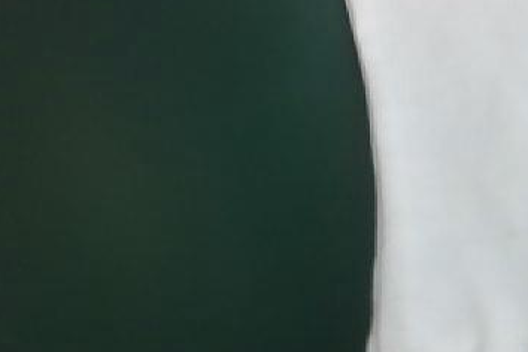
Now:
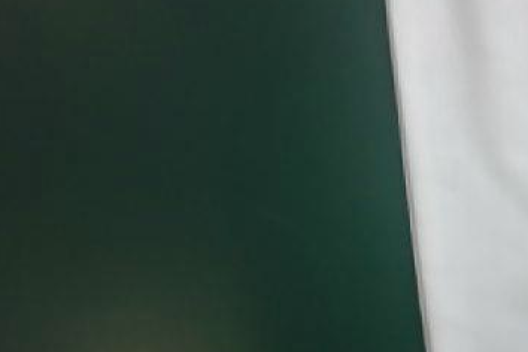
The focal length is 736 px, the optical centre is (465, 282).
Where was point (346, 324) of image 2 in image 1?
out of view
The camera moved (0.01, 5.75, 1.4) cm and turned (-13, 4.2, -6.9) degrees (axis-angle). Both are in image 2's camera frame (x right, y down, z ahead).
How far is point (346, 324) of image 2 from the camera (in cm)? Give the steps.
In image 1: out of view, so can't triangulate
Depth ≈ 23.8 cm
